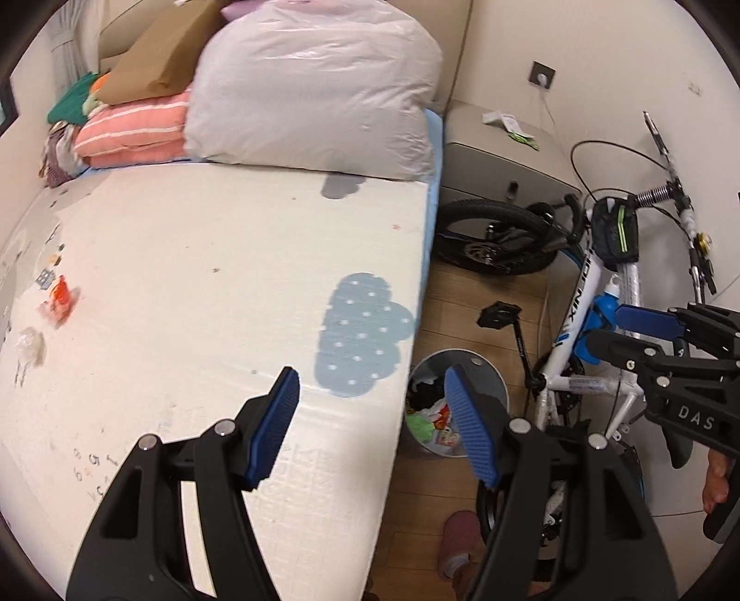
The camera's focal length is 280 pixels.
> Determine the physical width of the blue dotted cloud. A rough figure will do.
10 cm
> Tell me the distance from the viewpoint to the blue dotted cloud. A rough figure will do.
33 cm
> how far apart the grey bedside cabinet at pixel (x=504, y=153) and the cream play mat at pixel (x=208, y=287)
A rough figure will do.
76 cm
> How far does the camera sit from the bulging white plastic sack? A rough figure will do.
34 cm
> Tell me which of the cream play mat and the grey bedside cabinet is more distant from the lens.
the grey bedside cabinet
